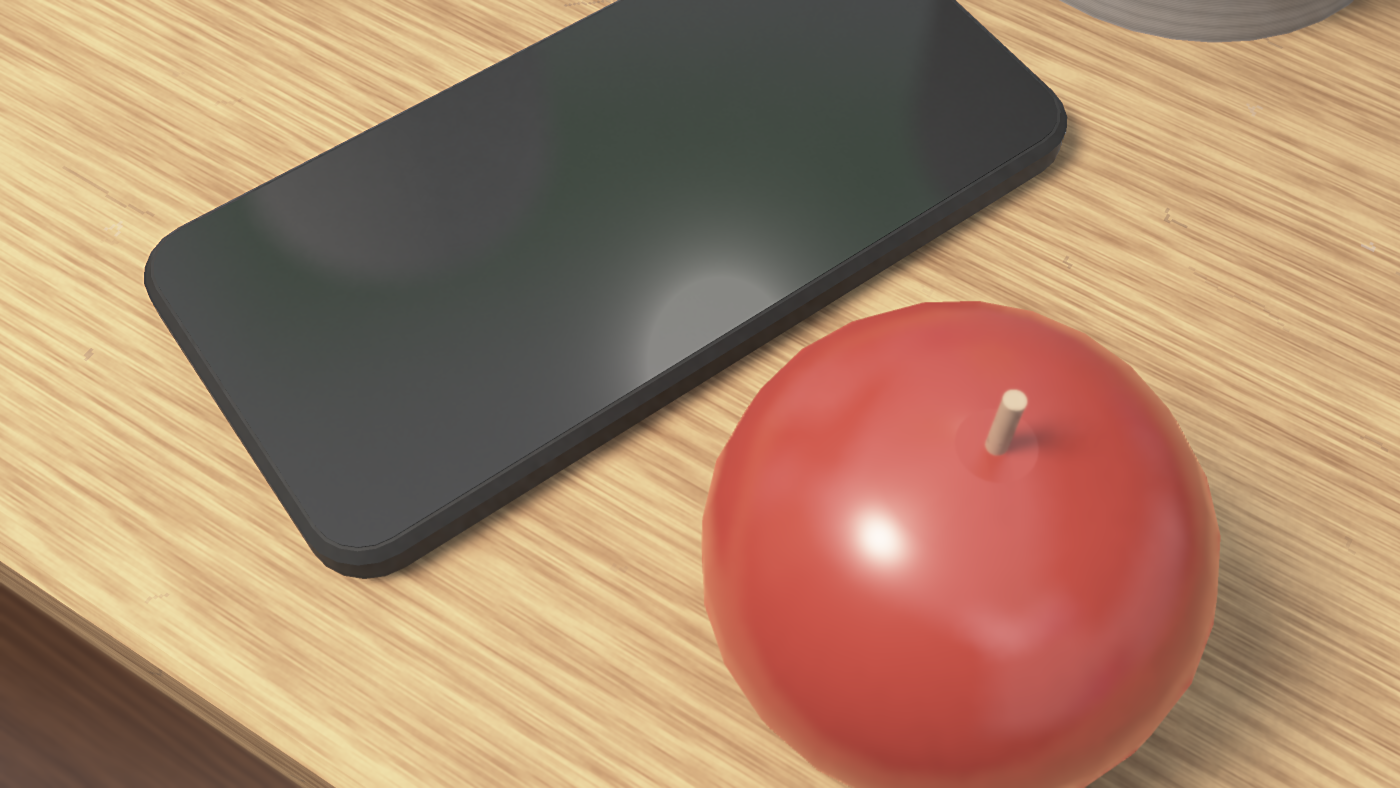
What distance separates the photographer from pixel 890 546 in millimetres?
163

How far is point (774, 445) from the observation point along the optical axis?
17.6cm

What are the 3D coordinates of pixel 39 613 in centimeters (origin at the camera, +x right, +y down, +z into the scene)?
(-37.1, 12.3, 85.1)

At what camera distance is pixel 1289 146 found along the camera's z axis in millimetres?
262

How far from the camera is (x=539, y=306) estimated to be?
234 millimetres

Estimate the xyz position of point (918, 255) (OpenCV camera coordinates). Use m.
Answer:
(0.036, -0.023, 0.250)

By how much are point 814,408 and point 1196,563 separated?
4.6 cm

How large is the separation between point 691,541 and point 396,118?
8.8 centimetres

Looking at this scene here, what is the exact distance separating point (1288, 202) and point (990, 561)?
0.128m

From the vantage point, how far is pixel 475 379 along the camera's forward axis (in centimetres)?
22.7

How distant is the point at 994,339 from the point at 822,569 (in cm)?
3.4

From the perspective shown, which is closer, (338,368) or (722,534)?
(722,534)

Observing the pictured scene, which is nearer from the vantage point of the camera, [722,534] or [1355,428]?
[722,534]

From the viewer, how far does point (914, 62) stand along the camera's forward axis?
259mm

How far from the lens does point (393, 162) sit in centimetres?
24.7

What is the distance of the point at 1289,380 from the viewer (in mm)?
239

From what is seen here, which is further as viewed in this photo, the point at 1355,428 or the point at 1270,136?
the point at 1270,136
